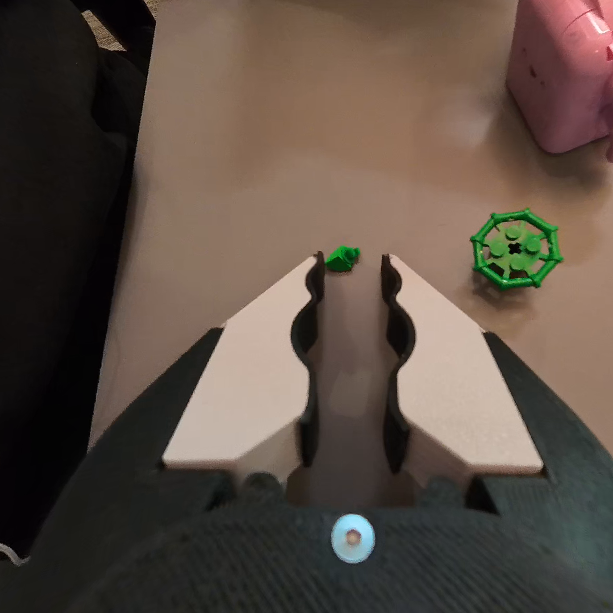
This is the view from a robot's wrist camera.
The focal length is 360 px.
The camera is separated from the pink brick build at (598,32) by 3.4 inches.
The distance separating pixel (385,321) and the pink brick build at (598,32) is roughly 4.5 inches.
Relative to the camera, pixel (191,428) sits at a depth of 2.9 inches.
